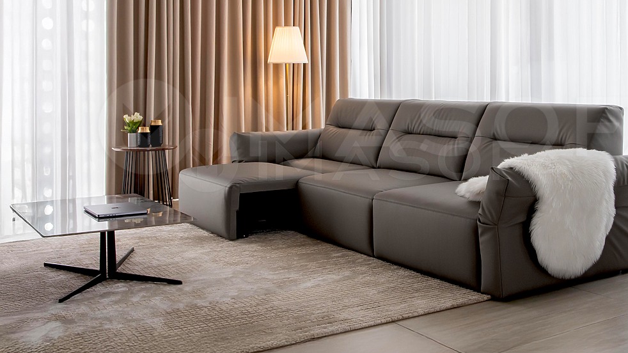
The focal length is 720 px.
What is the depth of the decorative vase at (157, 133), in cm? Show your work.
Opposite edges: (156, 119), (156, 147)
Real span ~ 24.1 cm
Span in pixels = 147 - 119 = 28 px
Depth = focal length * real span / span in pixels = 720 * 24.1 / 28 = 619.7 cm
